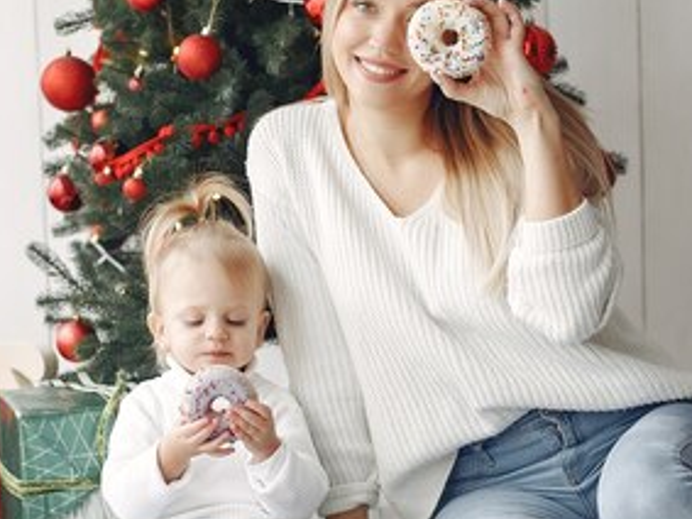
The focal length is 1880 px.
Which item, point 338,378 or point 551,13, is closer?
point 338,378

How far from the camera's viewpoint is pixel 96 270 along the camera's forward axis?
2907mm

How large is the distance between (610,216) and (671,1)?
1.03 metres

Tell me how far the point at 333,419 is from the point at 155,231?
1.19ft

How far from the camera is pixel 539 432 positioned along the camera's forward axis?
2.54 meters

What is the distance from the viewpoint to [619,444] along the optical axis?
2445mm

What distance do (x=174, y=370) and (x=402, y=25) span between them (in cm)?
56

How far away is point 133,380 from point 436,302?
57 centimetres

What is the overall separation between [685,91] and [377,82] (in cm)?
111

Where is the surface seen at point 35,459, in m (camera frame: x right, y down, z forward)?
(-0.47, 0.30, 2.85)

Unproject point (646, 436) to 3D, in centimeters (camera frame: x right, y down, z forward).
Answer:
(38, 23, 242)

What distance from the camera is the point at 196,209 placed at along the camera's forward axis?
2.67 meters

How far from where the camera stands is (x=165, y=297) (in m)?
2.57

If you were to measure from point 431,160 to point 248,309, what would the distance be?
33 centimetres

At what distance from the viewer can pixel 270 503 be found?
2508mm

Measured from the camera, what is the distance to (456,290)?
8.40 feet

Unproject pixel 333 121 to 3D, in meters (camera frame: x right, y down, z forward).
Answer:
(-0.02, -0.20, 2.68)

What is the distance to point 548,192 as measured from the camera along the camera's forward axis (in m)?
2.41

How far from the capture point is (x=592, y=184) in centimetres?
250

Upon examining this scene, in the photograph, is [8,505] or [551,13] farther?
[551,13]

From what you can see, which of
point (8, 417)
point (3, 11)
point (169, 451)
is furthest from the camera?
point (3, 11)

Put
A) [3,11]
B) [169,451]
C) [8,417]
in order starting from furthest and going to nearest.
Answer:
[3,11] → [8,417] → [169,451]
